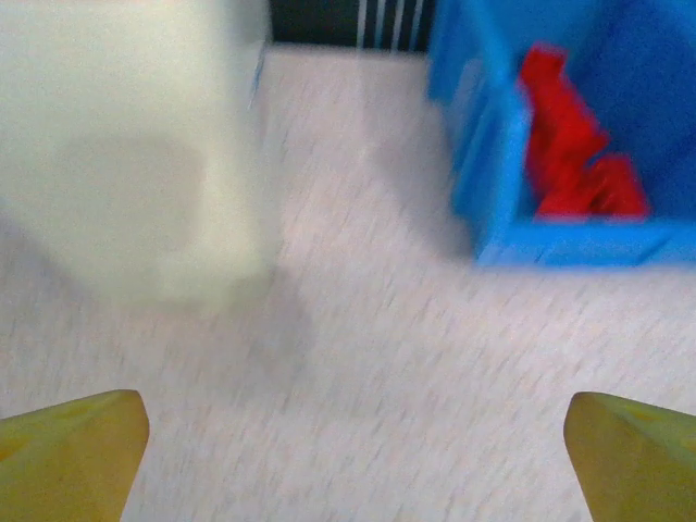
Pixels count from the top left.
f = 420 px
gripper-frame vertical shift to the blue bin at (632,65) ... up by 6.1 cm
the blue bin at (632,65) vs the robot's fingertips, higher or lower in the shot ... higher
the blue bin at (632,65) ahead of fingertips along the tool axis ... 27.0 cm
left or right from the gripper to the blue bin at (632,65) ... right
